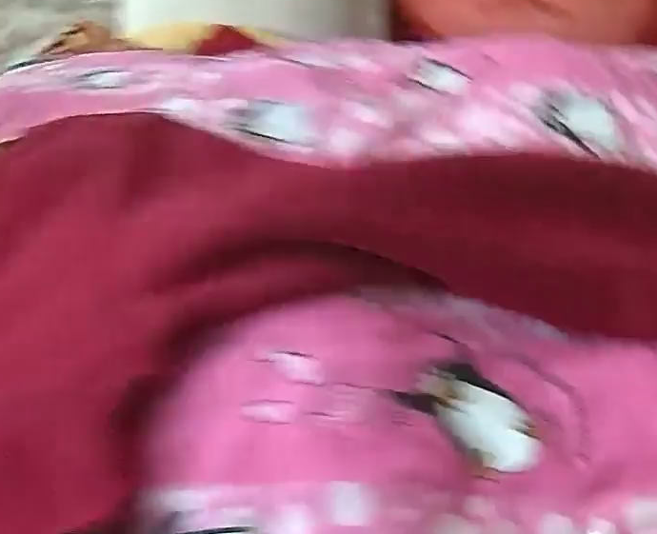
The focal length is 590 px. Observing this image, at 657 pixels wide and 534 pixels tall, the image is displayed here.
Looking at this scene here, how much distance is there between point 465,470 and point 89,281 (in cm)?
14.9

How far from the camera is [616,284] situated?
0.702ft

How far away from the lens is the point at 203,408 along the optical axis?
0.170m

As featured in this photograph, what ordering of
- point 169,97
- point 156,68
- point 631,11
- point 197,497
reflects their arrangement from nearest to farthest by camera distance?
point 197,497 < point 169,97 < point 156,68 < point 631,11

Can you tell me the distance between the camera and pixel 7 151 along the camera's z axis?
11.33 inches

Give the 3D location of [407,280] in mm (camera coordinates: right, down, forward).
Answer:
(28, 5, 210)

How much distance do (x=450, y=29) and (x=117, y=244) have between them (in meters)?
0.608

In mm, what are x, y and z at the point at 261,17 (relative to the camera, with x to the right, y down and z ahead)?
(-83, -324, 706)

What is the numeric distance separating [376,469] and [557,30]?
0.668 meters

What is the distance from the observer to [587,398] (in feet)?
0.608

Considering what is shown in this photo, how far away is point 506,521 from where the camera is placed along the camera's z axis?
0.152 meters

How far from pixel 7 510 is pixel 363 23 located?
756mm

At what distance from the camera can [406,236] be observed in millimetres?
209

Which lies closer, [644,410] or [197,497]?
[197,497]

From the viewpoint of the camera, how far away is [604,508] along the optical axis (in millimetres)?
158

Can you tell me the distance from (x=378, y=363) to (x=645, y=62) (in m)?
0.373

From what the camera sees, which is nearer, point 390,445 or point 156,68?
point 390,445

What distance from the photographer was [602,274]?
0.215 metres

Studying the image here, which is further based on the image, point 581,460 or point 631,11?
point 631,11

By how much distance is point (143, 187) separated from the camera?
0.252 meters

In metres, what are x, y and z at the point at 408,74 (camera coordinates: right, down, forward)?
(0.053, -0.129, 0.375)

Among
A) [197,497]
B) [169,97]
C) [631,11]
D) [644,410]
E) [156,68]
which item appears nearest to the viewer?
[197,497]

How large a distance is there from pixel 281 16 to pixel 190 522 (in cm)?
68.9
